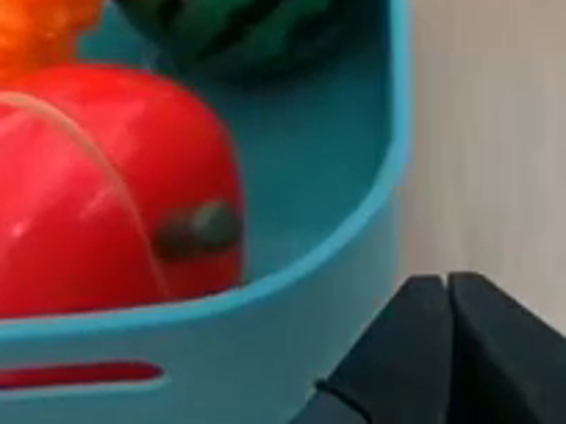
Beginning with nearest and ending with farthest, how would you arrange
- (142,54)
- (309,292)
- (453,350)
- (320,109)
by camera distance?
1. (453,350)
2. (309,292)
3. (320,109)
4. (142,54)

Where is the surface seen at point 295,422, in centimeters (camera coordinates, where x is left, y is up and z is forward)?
(-0.1, -1.6, 6.9)

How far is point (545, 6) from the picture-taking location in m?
0.21

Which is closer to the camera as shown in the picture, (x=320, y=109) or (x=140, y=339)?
(x=140, y=339)

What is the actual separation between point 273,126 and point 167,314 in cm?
9.2

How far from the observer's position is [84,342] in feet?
0.41

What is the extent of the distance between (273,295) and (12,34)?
7.6cm

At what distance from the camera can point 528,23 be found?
0.21 meters

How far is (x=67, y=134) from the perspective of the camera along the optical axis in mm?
142

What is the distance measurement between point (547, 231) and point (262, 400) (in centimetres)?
6.8

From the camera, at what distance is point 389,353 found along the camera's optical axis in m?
0.08

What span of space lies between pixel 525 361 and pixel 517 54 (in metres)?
0.14

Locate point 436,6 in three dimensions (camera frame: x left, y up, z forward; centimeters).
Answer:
(-3.9, 5.2, 22.2)

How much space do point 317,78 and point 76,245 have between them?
0.09 m

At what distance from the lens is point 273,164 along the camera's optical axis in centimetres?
19.9

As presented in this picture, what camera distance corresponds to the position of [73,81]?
0.499ft

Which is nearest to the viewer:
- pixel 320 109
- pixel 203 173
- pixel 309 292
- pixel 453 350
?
pixel 453 350

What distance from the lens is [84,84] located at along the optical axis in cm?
15.1

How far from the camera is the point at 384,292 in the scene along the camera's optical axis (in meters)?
0.14

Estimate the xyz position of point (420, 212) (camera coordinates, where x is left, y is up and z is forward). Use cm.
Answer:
(-2.9, 0.0, 18.4)

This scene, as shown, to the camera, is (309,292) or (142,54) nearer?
(309,292)
